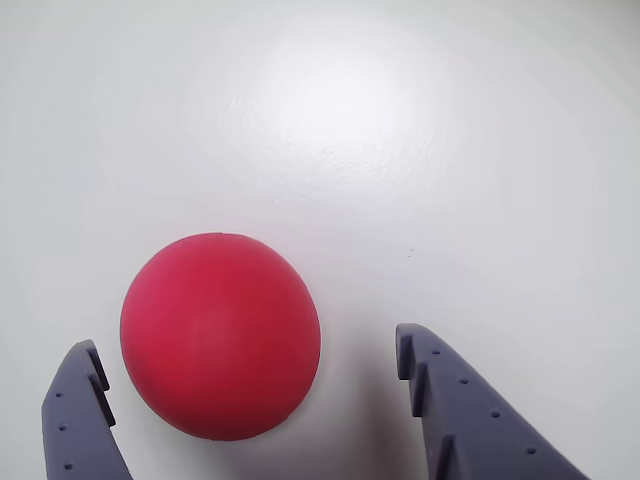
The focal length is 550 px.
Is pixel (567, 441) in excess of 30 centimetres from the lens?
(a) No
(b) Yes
a
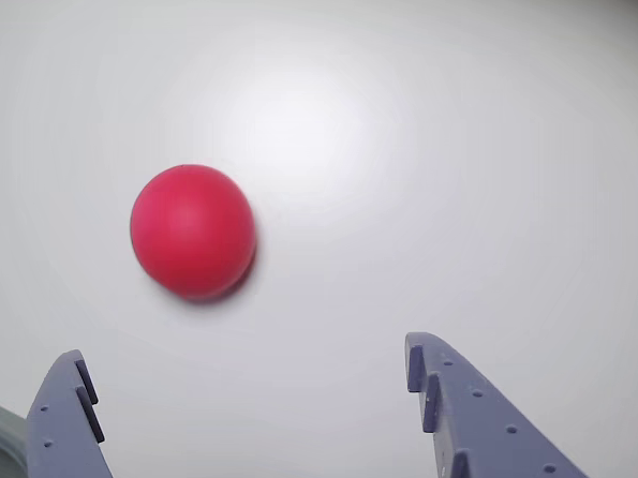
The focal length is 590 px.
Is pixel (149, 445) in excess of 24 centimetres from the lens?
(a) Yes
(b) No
a
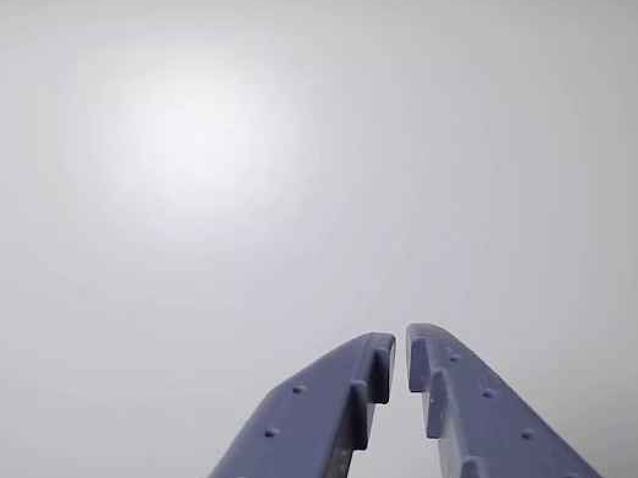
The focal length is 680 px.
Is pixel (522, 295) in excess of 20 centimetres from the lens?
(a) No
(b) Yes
b
